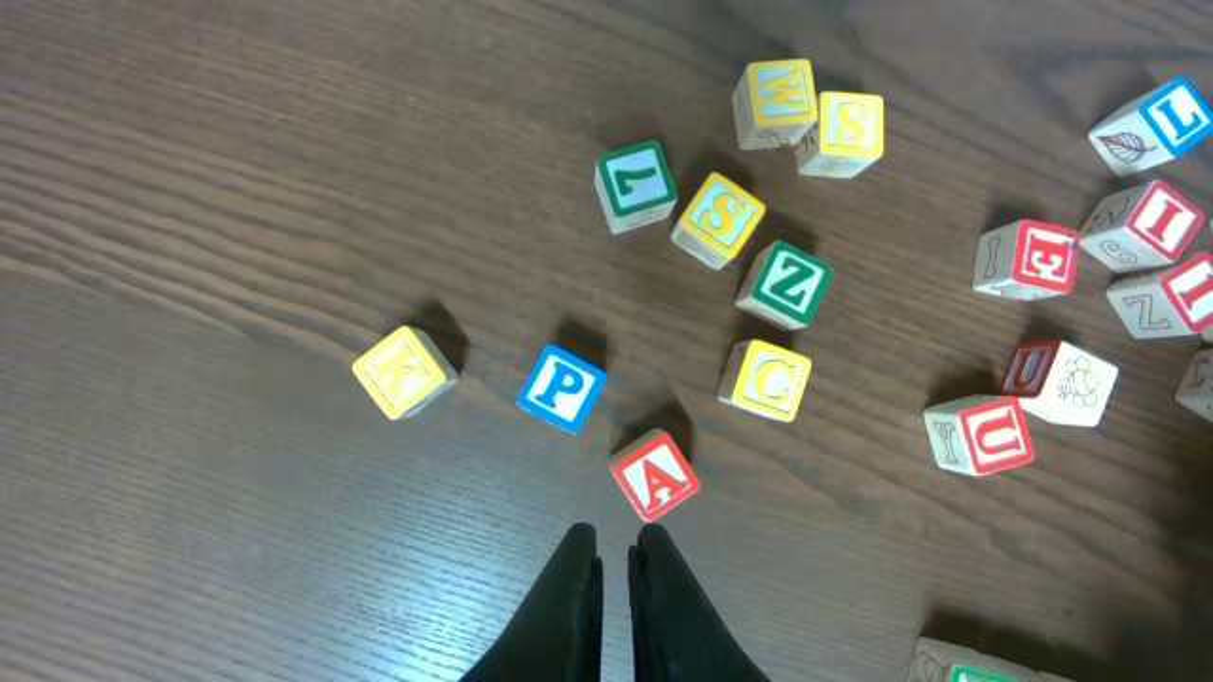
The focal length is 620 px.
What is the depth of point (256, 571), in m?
0.285
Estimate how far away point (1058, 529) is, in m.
0.306
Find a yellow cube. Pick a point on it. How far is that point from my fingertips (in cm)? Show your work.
Where the fingertips would meet: at (605, 559), depth ≈ 9.5 cm
Yellow cube: at (404, 370), depth ≈ 26.5 cm
Ahead = object depth − fingertip depth = 26.5 − 9.5 = 17.0 cm
Right of the fingertips ≈ -8.8 cm
Down from the fingertips ≈ -2.1 cm
Straight-line distance = √(ahead² + right² + down²) = √(17.0² + (-8.8)² + (-2.1)²) = 19.3 cm
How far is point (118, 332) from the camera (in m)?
0.290
